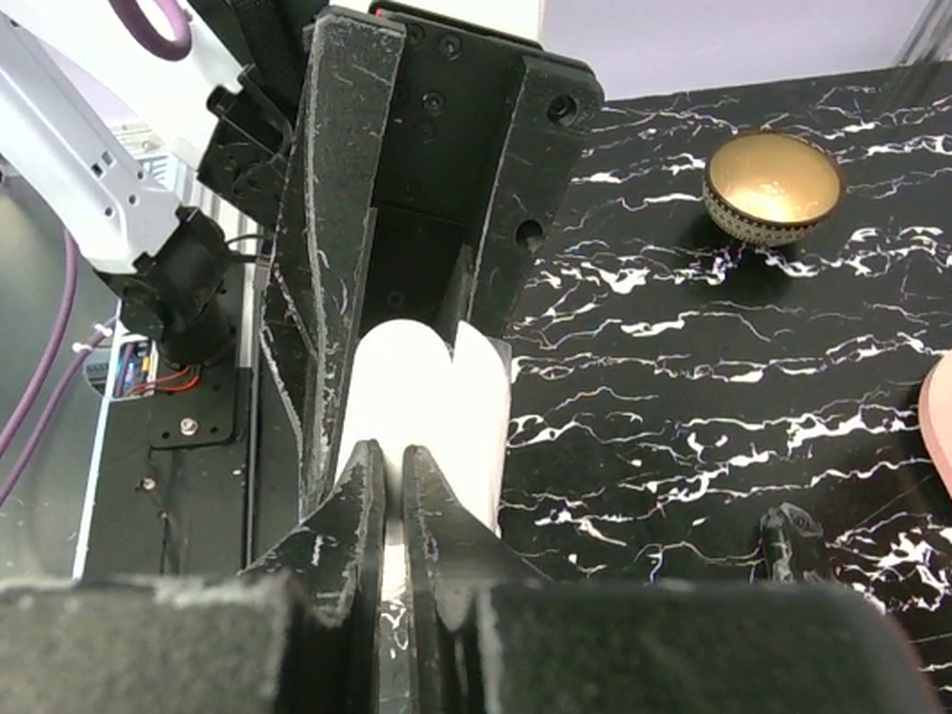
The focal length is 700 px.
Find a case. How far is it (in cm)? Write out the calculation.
Position in the image: (441, 399)
Edges: (346, 414), (506, 430)
Size in the image = √((506 − 346)² + (430 − 414)²) = 161 px
True size ≈ 3.8 cm
Depth = focal length × true size ÷ size in the image = 700 × 3.8 ÷ 161 = 16.5 cm
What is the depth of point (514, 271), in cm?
18.3
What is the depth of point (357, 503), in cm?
10.7
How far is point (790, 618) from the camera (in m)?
0.032
